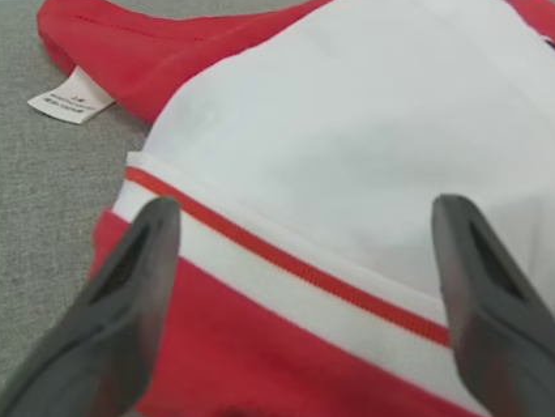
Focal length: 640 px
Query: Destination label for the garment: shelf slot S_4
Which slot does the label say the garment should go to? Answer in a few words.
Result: Shelf slot S_4
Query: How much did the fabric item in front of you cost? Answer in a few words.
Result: Can't tell from the photo.
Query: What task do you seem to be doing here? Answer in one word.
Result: Folding
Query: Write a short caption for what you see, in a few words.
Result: Gripper over a red and white garment
Query: Now determine: pixel x=67, y=386 or pixel x=495, y=152, which is farther from the camera?
Result: Pixel x=495, y=152
Query: Hey, which is nearer the camera, pixel x=371, y=45 or pixel x=431, y=157?
Result: Pixel x=431, y=157
Query: For pixel x=405, y=300 and pixel x=182, y=3, whose distance to the camera is larger?
Result: Pixel x=182, y=3
